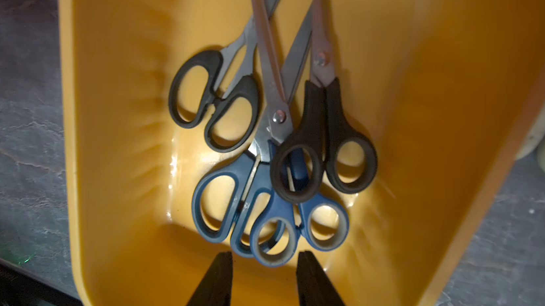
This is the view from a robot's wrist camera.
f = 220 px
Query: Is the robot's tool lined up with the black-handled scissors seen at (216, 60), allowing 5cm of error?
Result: no
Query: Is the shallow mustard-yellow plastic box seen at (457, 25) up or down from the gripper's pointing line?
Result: Go up.
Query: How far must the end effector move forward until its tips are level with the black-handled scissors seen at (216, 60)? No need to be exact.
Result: The black-handled scissors seen at (216, 60) is 8cm ahead.
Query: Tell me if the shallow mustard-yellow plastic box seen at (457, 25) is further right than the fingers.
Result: yes
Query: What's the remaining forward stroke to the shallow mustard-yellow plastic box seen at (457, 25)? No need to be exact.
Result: Looks like 4cm.
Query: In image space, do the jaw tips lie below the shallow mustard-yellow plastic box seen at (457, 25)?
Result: Yes.
